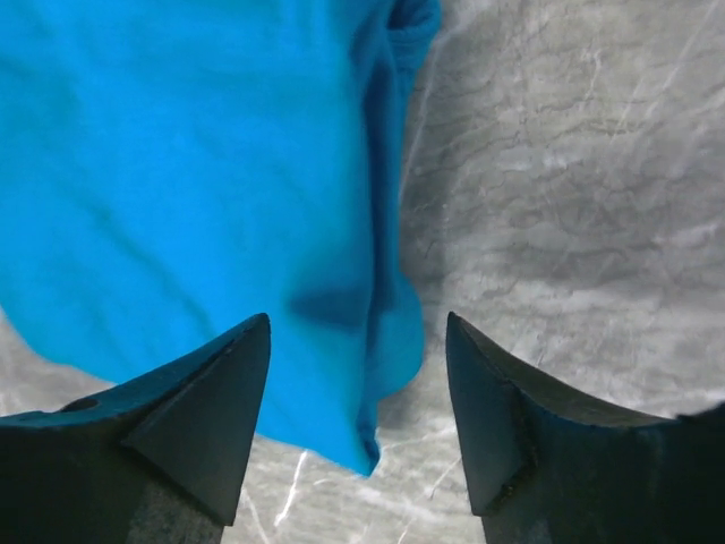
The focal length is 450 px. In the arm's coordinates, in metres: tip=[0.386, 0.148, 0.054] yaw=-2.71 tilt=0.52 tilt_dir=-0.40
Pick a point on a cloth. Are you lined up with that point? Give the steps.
Cloth: pixel (199, 150)
Going straight down, the gripper lands at: (364, 313)
Offset right in the picture: about -0.058 m
Offset up in the picture: about 0.052 m
Picture right, in the arm's axes = (cos(yaw), sin(yaw)) = (cos(-2.71), sin(-2.71)) = (-0.908, -0.418)
Picture up, in the arm's axes = (-sin(yaw), cos(yaw)) = (0.418, -0.908)
Move = offset right * picture right + offset up * picture up = -0.058 * (-0.908, -0.418) + 0.052 * (0.418, -0.908) = (0.074, -0.023) m
New position = tip + move = (0.386, 0.148) + (0.074, -0.023) = (0.460, 0.125) m
Length of the move = sqrt(0.074^2 + (-0.023)^2) = 0.077 m
Lined up (within 0.02 m)? 0.077 >= 0.02, so no
